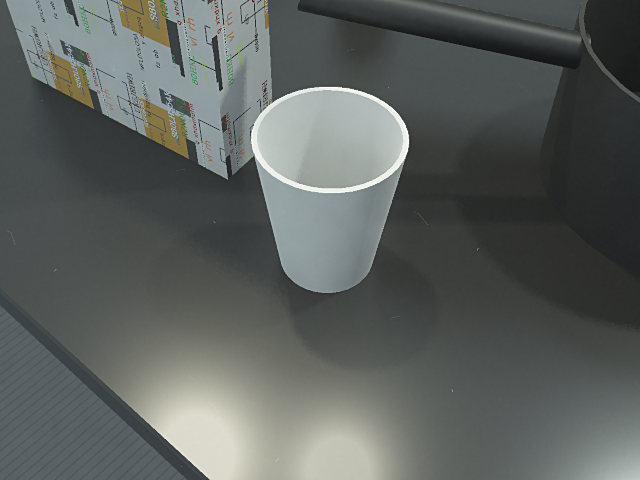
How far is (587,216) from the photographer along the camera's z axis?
47.5cm

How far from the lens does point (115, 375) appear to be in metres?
0.419

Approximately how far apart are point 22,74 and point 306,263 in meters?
0.314

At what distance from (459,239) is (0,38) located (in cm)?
41.9

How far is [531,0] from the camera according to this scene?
2.202ft

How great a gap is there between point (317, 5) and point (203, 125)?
4.64 inches

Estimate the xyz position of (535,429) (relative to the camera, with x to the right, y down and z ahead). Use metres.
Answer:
(0.116, 0.102, 0.401)

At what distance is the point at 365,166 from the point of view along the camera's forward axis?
450 millimetres

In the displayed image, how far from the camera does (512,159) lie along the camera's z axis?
537 millimetres

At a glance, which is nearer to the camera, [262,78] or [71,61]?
[262,78]

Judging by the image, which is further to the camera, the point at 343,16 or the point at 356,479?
the point at 343,16

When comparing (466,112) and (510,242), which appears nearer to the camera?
(510,242)

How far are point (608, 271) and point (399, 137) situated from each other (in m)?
0.170

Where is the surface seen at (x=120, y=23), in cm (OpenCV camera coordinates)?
(-12.7, -13.8, 47.5)

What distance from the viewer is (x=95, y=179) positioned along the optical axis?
519 millimetres

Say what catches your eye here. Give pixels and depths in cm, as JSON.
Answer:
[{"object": "cup", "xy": [328, 157], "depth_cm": 45.7}]

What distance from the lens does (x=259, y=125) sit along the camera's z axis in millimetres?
405

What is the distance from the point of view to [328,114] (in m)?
0.436
